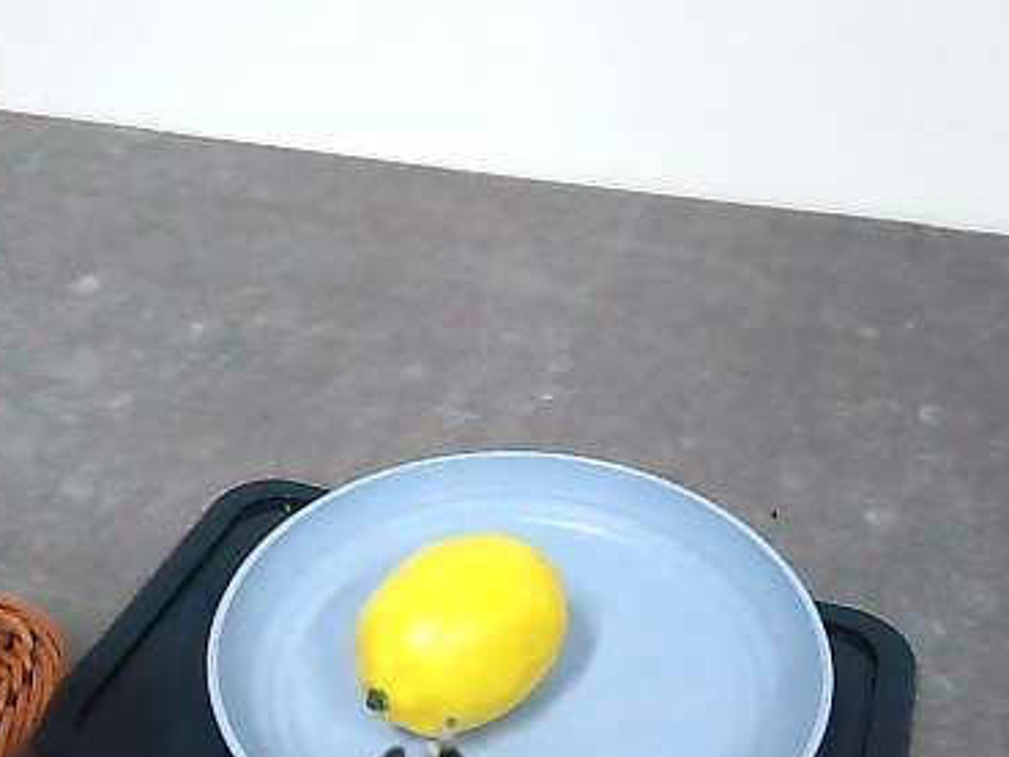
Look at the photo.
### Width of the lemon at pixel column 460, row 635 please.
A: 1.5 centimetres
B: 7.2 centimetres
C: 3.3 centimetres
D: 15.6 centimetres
B

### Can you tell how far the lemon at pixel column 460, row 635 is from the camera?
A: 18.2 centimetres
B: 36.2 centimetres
B

